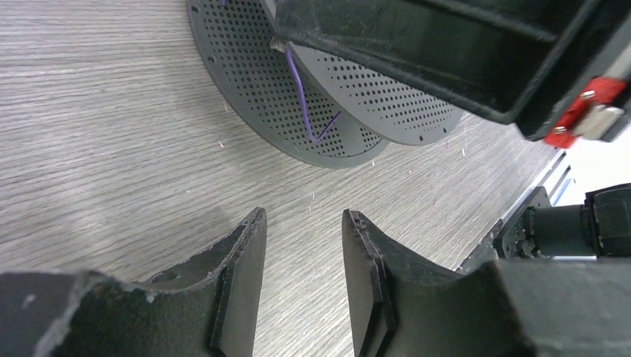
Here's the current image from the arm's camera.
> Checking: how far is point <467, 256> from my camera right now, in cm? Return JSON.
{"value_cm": 32.6}
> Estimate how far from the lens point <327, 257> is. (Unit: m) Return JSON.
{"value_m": 0.213}
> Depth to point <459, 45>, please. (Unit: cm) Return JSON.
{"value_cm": 9.6}
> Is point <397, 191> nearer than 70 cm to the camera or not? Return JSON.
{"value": true}
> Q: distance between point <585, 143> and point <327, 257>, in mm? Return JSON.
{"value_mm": 650}
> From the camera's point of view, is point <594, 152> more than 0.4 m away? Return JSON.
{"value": true}
